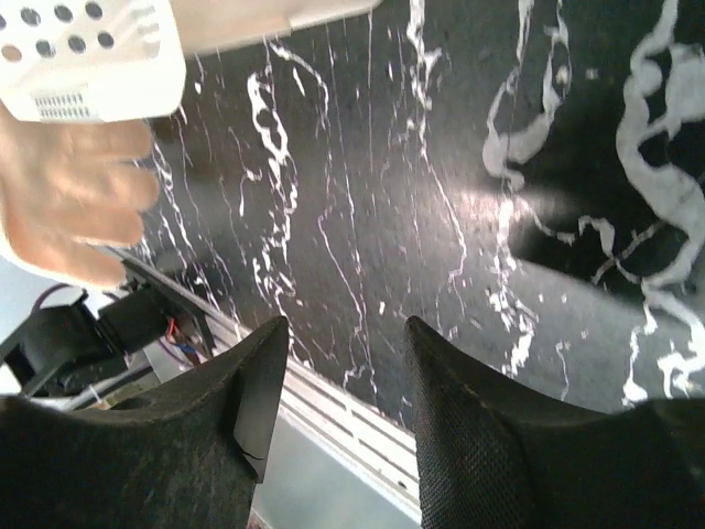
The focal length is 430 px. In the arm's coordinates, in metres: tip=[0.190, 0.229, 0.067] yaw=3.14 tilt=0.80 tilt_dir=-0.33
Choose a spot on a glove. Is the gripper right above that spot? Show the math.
Glove: at (72, 198)
Going straight down, the gripper lands at: (438, 261)
Error right in the picture ≈ -0.219 m
Error up in the picture ≈ -0.020 m (as if seen from straight overhead; perspective puts the point's pixel above the landing spot)
Picture right, in the arm's axes = (cos(yaw), sin(yaw)) = (cos(3.14), sin(3.14)) = (-1.000, 0.002)
Picture up, in the arm's axes = (-sin(yaw), cos(yaw)) = (-0.002, -1.000)
Move = error right · picture right + error up · picture up = -0.219 · (-1.000, 0.002) + (-0.020) · (-0.002, -1.000) = (0.219, 0.020) m
New position = tip + move = (0.190, 0.229) + (0.219, 0.020) = (0.409, 0.249) m
Length of the move = √(0.219² + 0.020²) = 0.220 m
Lined up (within 0.02 m)? 0.220 ≥ 0.02, so no
